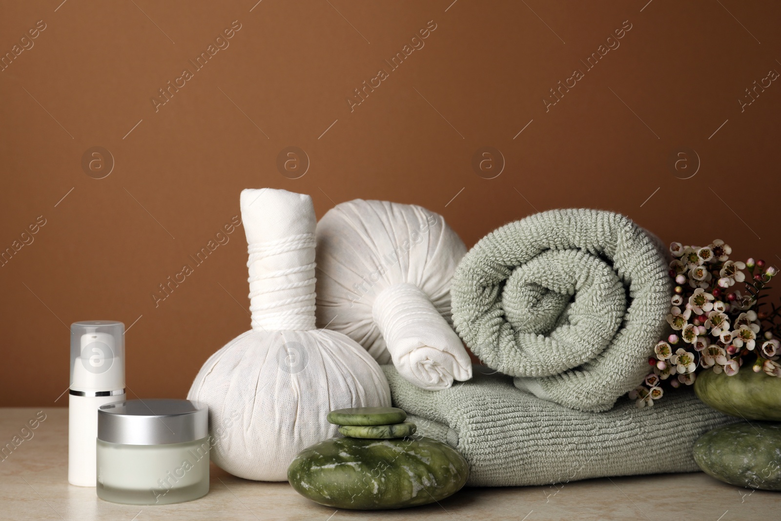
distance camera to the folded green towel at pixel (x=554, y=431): 67.2 cm
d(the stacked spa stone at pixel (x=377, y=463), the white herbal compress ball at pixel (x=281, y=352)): 10.2 cm
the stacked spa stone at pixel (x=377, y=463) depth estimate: 61.7 cm
